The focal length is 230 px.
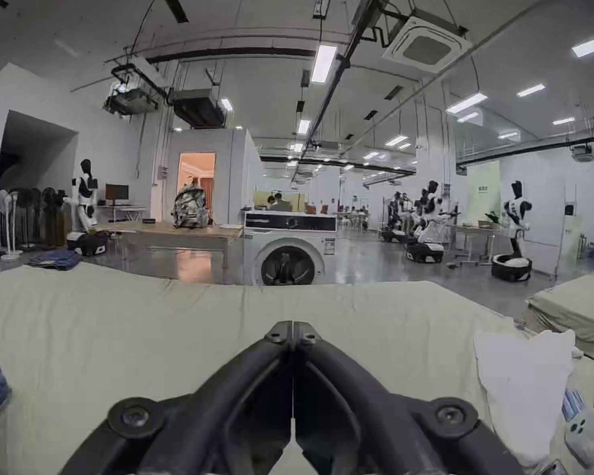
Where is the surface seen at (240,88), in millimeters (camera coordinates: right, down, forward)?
(-1887, -4961, 6349)

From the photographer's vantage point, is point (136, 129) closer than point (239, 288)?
No

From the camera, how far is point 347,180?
7.443 meters

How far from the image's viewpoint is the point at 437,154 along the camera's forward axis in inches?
223.55

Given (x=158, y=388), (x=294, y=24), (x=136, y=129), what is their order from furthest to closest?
1. (x=136, y=129)
2. (x=294, y=24)
3. (x=158, y=388)

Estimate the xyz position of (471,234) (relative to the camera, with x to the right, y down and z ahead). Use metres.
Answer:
(3.532, -0.015, 3.759)

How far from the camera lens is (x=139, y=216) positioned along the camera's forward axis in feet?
16.551

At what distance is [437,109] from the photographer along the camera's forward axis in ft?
17.880

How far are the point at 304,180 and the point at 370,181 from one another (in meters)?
2.317

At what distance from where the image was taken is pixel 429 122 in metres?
5.597

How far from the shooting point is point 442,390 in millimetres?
316

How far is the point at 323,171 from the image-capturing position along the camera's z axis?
747.7 centimetres

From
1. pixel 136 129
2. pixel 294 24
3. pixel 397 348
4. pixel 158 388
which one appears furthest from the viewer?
pixel 136 129

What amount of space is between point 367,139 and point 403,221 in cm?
336.2

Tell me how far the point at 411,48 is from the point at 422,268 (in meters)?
3.561

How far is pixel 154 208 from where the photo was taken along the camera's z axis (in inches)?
213.16

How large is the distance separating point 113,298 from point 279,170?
7.672 m

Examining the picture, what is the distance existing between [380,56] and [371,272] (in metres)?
5.532

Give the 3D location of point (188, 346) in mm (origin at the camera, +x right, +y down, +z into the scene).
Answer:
(-247, 255, 450)

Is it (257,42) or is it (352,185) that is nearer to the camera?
(257,42)

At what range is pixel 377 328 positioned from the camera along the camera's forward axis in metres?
0.579

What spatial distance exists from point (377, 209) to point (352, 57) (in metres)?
4.850
